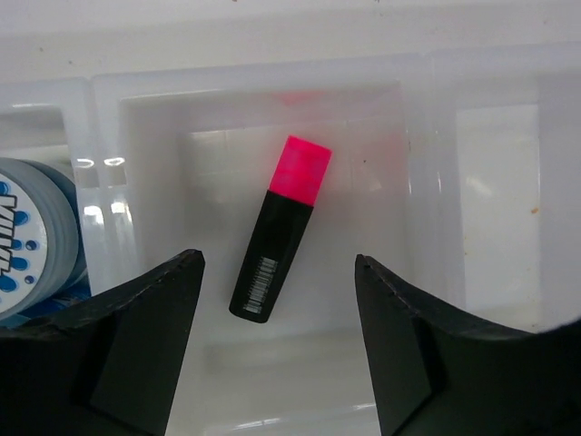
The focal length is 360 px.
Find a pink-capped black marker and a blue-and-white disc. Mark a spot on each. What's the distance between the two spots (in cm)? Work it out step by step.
Pink-capped black marker: pixel (277, 241), depth ≈ 19.3 cm
Blue-and-white disc: pixel (27, 241), depth ≈ 13.1 cm
Difference in the image plane ≈ 9.0 cm
Depth difference = 19.3 - 13.1 = 6.2 cm
Straight-line distance = sqrt(difference in the image plane^2 + depth difference^2) = sqrt(9.0^2 + 6.2^2) = 10.9 cm
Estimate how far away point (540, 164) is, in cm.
21.9
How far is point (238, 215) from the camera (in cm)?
20.6
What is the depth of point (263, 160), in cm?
20.5
